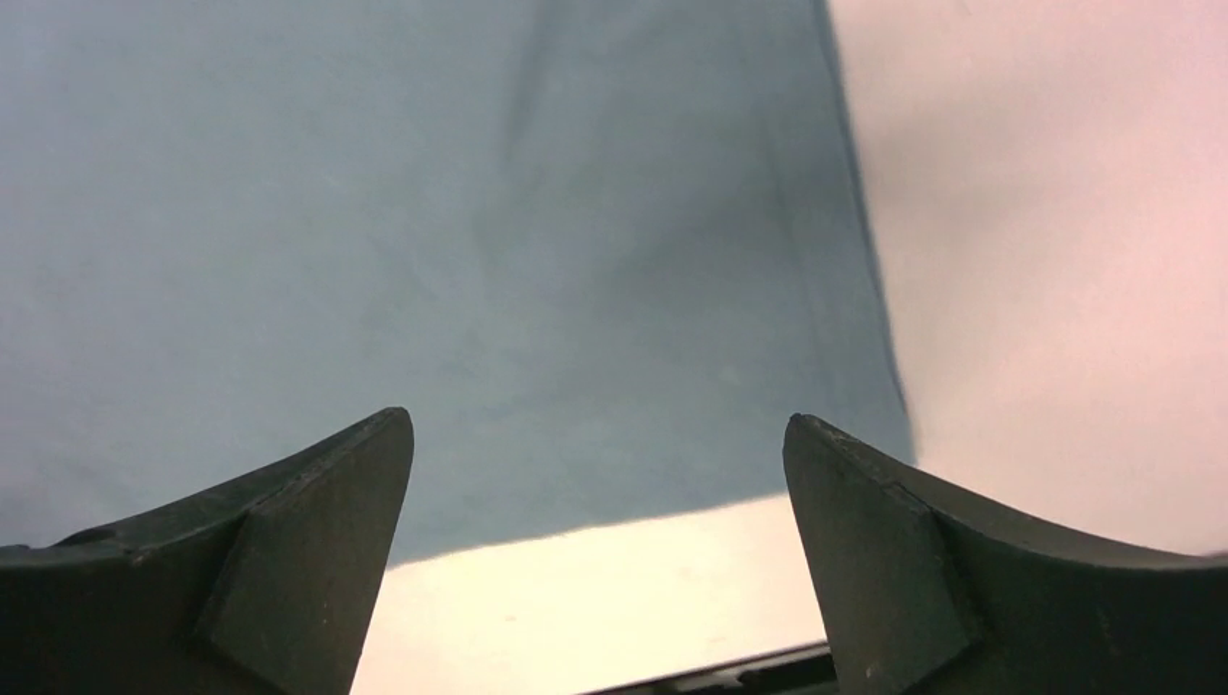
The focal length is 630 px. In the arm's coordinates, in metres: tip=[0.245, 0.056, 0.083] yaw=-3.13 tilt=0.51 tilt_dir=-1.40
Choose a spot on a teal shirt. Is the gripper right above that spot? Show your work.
Teal shirt: pixel (436, 216)
Spot straight below the gripper: (621, 312)
Offset right in the image: about -0.066 m
Offset up in the image: about 0.034 m
Image right, in the arm's axes = (cos(yaw), sin(yaw)) = (cos(-3.13), sin(-3.13)) = (-1.000, -0.012)
Image up, in the arm's axes = (-sin(yaw), cos(yaw)) = (0.012, -1.000)
Move = offset right * image right + offset up * image up = -0.066 * (-1.000, -0.012) + 0.034 * (0.012, -1.000) = (0.066, -0.033) m
New position = tip + move = (0.245, 0.056) + (0.066, -0.033) = (0.311, 0.023) m
Length of the move = sqrt(0.066^2 + (-0.033)^2) = 0.074 m
Lined up (within 0.02 m)? 0.074 >= 0.02, so no
